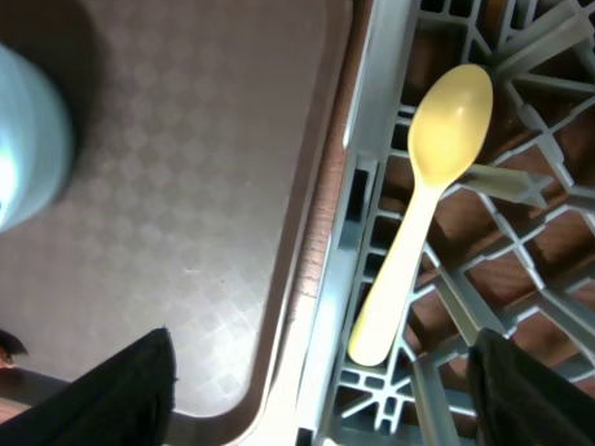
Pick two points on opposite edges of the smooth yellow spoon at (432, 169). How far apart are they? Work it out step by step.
Real span ≈ 15.5 cm
Endpoints: (360, 364), (472, 65)
Span in the image = √((472 - 360)² + (364 - 65)²) = 319 px
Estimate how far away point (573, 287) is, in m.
0.205
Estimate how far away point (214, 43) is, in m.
0.226
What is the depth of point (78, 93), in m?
0.238
